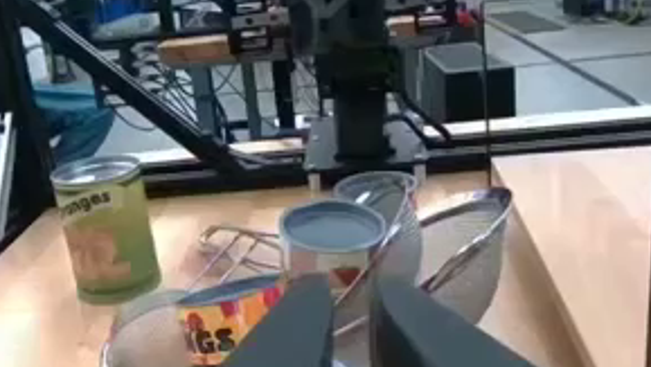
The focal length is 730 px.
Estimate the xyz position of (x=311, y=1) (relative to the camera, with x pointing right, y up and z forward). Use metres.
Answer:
(-0.011, 0.139, 0.562)

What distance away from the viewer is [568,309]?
393 mm

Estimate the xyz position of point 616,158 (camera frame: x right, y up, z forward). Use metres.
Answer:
(0.239, 0.020, 0.614)

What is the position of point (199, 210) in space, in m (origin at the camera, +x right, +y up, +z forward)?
(-0.126, -0.027, 0.727)

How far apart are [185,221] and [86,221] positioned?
0.513 feet

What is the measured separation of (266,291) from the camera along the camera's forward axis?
0.388 m

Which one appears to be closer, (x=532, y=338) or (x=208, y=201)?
(x=532, y=338)

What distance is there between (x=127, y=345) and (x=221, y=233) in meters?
0.236

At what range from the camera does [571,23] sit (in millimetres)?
4247

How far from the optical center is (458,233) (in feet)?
1.470

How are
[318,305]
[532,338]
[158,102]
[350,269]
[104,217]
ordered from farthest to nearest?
[158,102]
[104,217]
[532,338]
[350,269]
[318,305]

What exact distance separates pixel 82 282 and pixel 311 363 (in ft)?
1.734

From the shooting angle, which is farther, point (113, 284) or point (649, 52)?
point (649, 52)

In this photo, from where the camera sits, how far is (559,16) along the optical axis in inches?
173.60

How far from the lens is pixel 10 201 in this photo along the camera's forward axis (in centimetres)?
74.2

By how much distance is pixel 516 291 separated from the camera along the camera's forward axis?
0.506 metres

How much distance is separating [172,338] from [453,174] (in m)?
0.399

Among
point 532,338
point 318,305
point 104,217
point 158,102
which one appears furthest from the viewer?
point 158,102

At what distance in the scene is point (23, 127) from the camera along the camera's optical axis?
746 millimetres

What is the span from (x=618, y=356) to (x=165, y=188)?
53.0 cm

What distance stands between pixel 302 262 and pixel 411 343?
1.109 feet

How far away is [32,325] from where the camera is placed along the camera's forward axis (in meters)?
0.527

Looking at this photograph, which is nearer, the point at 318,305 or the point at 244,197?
the point at 318,305
